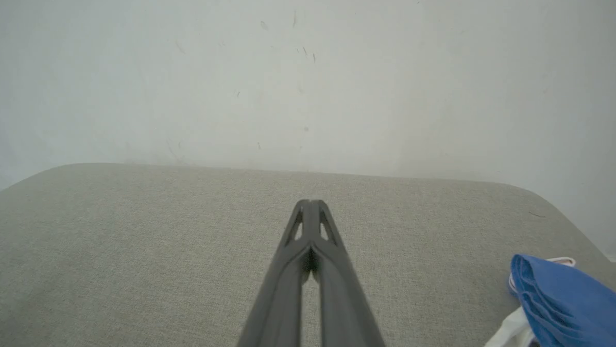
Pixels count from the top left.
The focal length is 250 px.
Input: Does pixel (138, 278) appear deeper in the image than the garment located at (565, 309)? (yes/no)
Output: yes
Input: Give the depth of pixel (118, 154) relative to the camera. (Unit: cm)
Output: 76.4
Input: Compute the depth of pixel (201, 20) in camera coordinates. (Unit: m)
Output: 0.518
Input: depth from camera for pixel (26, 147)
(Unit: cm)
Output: 83.8
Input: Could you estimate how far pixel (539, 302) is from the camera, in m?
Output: 0.172
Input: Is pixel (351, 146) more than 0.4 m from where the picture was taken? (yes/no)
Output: yes
